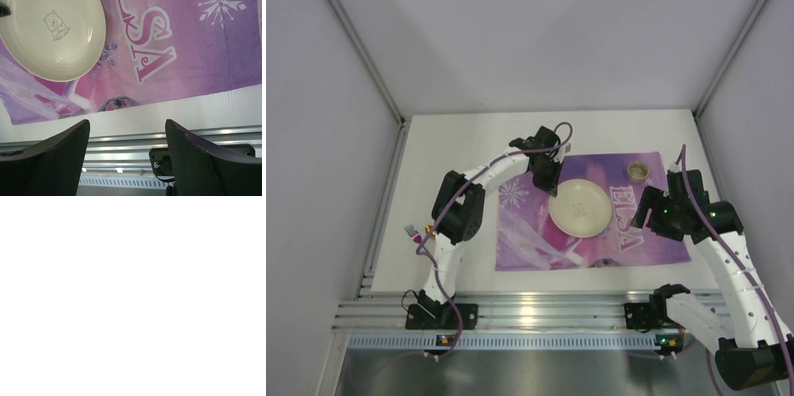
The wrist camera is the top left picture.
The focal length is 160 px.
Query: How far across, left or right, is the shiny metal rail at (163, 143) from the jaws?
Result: Right: 7.5 cm
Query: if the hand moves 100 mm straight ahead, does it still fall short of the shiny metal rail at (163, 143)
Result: No
